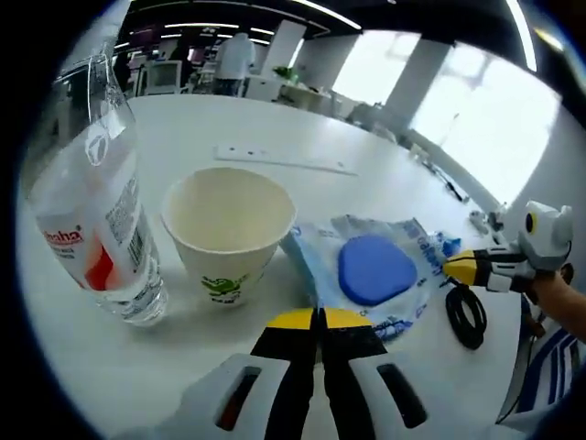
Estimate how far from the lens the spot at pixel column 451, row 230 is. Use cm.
43.0 cm

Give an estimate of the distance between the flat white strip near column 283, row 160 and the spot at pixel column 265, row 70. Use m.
5.347 m

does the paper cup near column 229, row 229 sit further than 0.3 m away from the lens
No

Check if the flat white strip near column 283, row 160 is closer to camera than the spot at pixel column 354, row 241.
No

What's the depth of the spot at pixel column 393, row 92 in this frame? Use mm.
2303 mm

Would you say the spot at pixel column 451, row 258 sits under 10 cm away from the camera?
No

